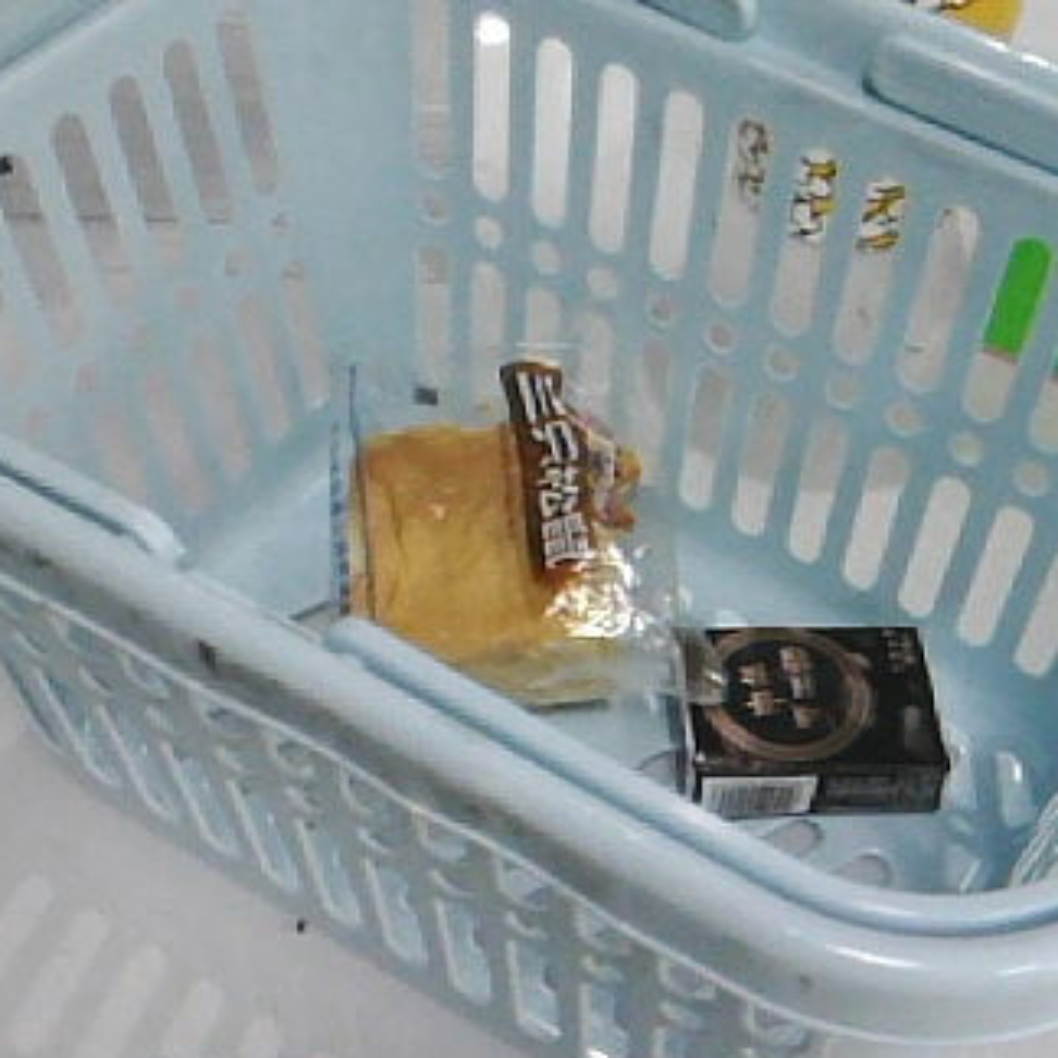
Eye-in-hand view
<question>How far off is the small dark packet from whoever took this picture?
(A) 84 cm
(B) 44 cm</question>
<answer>(B) 44 cm</answer>
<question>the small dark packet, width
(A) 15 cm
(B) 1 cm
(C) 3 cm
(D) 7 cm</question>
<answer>(D) 7 cm</answer>
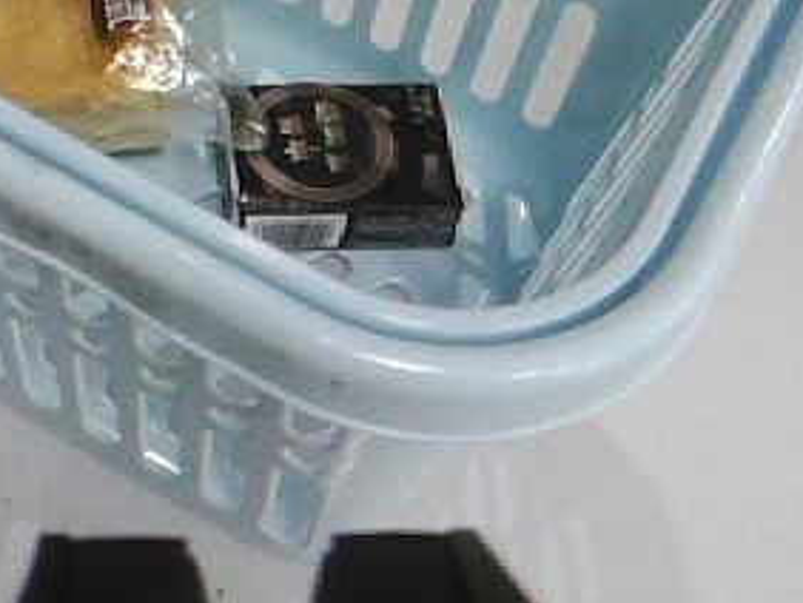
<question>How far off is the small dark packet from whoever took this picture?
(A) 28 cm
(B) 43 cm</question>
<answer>(B) 43 cm</answer>
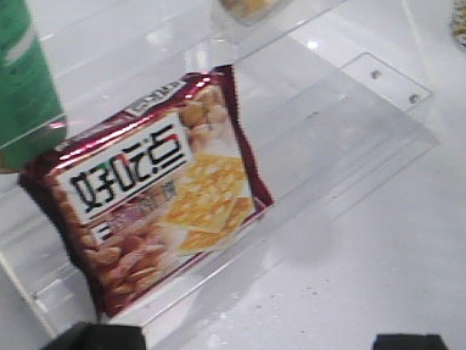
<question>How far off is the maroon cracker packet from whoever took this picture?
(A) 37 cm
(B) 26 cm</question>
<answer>(A) 37 cm</answer>
